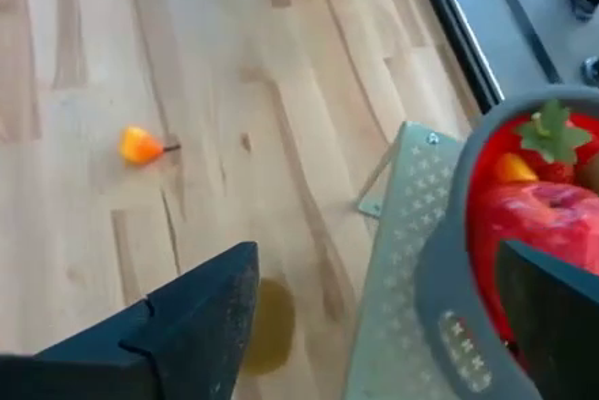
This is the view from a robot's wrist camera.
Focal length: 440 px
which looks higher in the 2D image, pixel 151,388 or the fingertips In the 2D image, the fingertips appear higher than pixel 151,388.
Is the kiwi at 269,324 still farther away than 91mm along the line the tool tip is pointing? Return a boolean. true
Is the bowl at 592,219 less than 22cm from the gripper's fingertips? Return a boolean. true
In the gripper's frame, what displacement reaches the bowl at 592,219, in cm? The TCP reaches the bowl at 592,219 after a tool-frame translation of 9.6cm right, 2.4cm down and 7.8cm forward.
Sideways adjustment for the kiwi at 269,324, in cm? The lateral move that lines the hand up with the kiwi at 269,324 is 7.1cm left.
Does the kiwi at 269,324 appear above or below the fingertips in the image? In the image, the kiwi at 269,324 is below the fingertips.
